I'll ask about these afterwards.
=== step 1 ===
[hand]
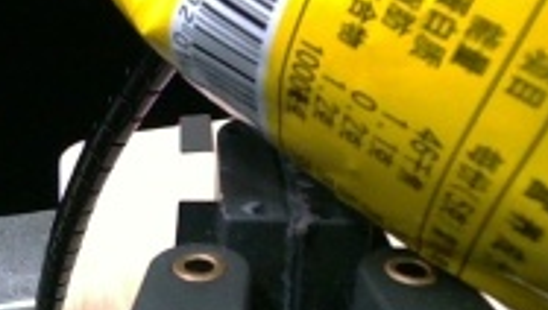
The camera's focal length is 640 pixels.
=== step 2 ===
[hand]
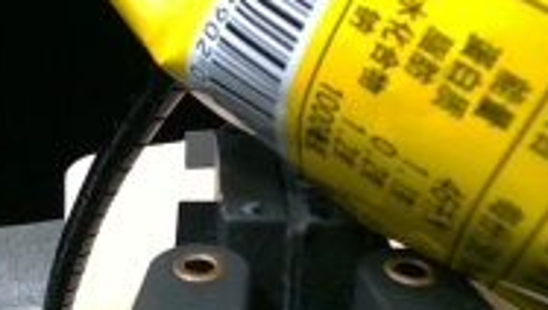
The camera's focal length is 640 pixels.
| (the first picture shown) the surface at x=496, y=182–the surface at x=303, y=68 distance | 0.9 inches |
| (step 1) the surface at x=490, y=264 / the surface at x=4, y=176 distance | 39.4 inches |
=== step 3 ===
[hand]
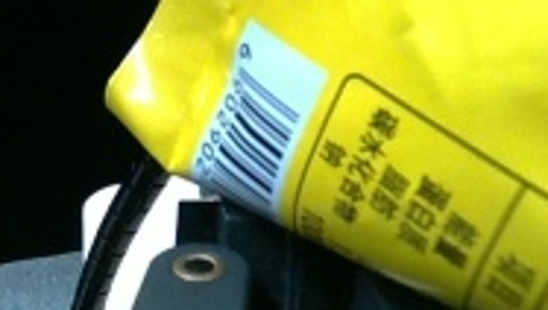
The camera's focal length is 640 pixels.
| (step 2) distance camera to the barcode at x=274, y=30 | 3.0 inches |
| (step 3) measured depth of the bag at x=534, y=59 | 2.3 inches |
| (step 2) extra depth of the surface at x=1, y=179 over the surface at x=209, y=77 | 35.1 inches |
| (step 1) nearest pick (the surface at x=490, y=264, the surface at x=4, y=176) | the surface at x=490, y=264 |
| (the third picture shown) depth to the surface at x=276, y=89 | 2.8 inches |
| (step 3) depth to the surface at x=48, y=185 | 38.0 inches |
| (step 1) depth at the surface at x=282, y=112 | 3.1 inches |
